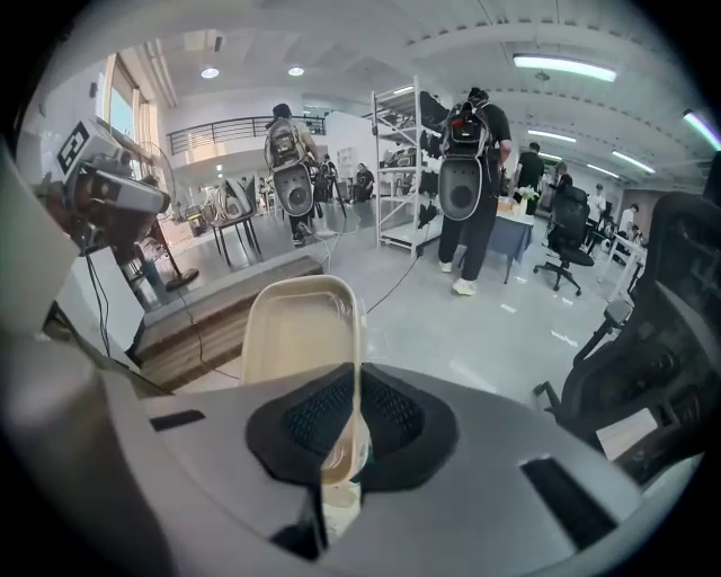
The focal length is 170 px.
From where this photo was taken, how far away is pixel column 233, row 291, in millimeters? The depth is 1272 millimeters.
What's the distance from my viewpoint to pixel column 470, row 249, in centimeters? Its depth is about 124.7 centimeters.
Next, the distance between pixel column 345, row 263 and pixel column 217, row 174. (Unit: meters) Just about 6.261 meters.
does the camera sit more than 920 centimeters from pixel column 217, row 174 no
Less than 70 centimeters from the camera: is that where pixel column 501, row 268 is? no
